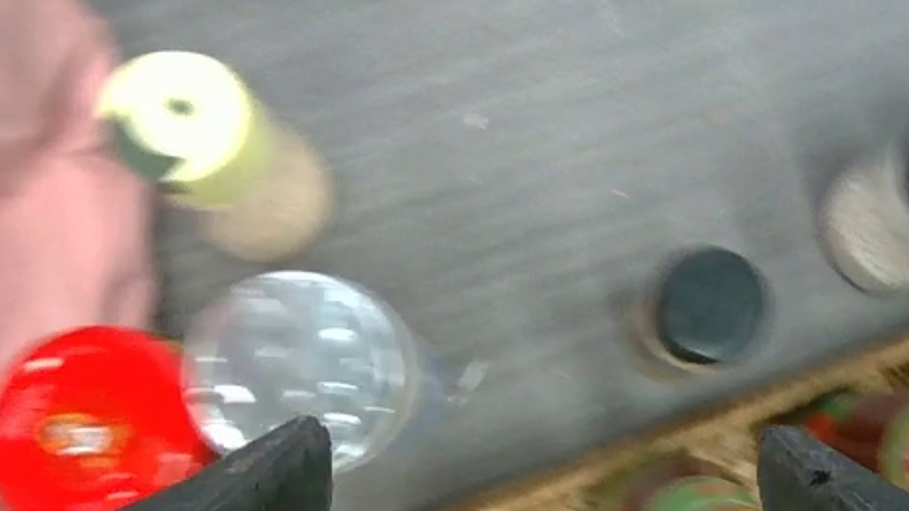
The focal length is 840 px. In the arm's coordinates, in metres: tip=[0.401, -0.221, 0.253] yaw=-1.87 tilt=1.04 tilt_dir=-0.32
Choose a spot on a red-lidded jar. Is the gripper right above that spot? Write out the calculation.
Red-lidded jar: at (82, 429)
Going straight down, the gripper lands at: (529, 461)
Error right in the picture ≈ -0.131 m
Error up in the picture ≈ 0.006 m
Picture right, in the arm's axes = (cos(yaw), sin(yaw)) = (cos(-1.87), sin(-1.87)) = (-0.295, -0.956)
Picture up, in the arm's axes = (-sin(yaw), cos(yaw)) = (0.956, -0.295)
Move = error right * picture right + error up * picture up = -0.131 * (-0.295, -0.956) + 0.006 * (0.956, -0.295) = (0.044, 0.123) m
Goal = tip + move = (0.401, -0.221) + (0.044, 0.123) = (0.445, -0.098) m
Distance to move = sqrt(0.044^2 + 0.123^2) = 0.131 m
Lined up (within 0.02 m)? 0.131 >= 0.02, so no
